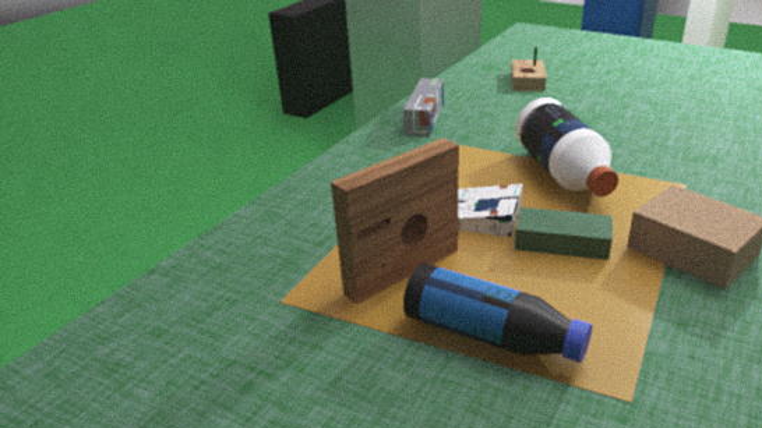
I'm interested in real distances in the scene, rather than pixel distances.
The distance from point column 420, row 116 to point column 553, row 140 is 19.9 centimeters.
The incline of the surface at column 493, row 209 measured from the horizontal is 12°.
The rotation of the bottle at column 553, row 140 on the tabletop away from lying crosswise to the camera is 77°.
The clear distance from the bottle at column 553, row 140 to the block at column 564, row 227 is 3.9 centimeters.
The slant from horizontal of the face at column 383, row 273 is 89°.
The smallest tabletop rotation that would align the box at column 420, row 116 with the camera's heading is 16°.
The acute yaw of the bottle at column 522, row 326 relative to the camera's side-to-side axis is 32°.
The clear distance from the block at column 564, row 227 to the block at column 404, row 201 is 5.4 centimeters.
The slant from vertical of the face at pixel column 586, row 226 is 90°.
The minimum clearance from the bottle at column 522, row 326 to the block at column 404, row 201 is 3.5 centimeters.
